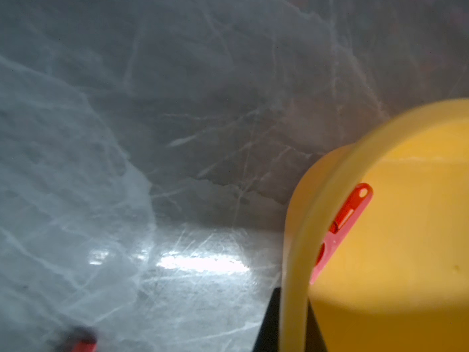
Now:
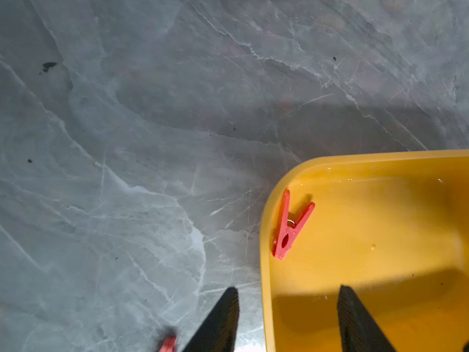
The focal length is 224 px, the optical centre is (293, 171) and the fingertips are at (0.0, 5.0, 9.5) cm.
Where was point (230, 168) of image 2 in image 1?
[219, 52]
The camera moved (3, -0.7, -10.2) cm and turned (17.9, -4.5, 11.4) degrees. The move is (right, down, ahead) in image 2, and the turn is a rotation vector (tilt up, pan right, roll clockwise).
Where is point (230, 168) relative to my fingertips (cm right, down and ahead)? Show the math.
Match in image 1: (219, 52)
Lens distortion: small, but non-square pixels can throw off triangulation
Estimated depth: about 20.2 cm
Right of the camera = (x - centre x) * depth / focal length = (230 - 293) * 20.2 / 224 = -5.7 cm
Down from the camera = (y - centre y) * depth / focal length = (168 - 171) * 20.2 / 224 = -0.3 cm
From the fingertips = (right, down, depth) - fingertips = (-5.7, -0.3, 20.2) - (0.0, 5.0, 9.5) = (-5.7, -5.3, 10.7) cm
Is that point where the fingertips would close? no
